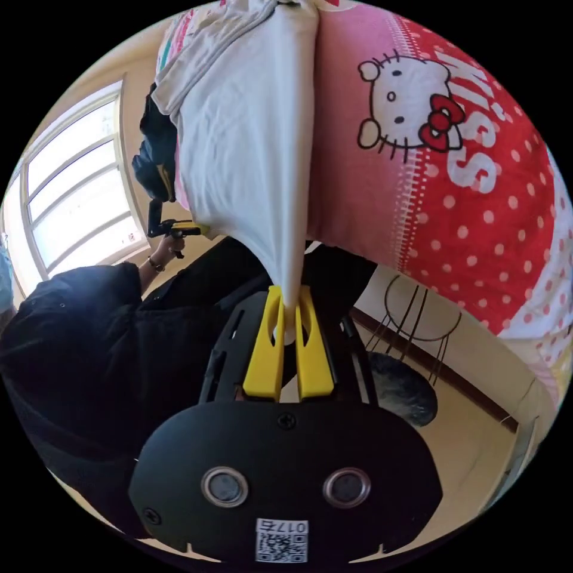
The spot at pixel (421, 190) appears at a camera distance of 9.0cm.
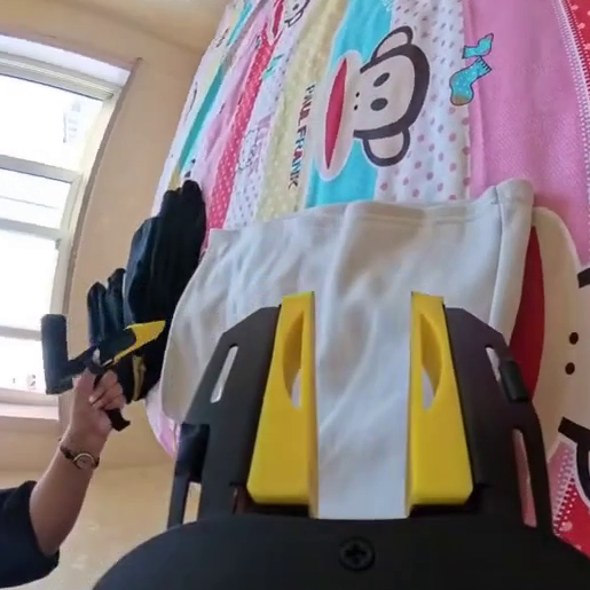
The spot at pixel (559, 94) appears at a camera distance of 18.6cm.
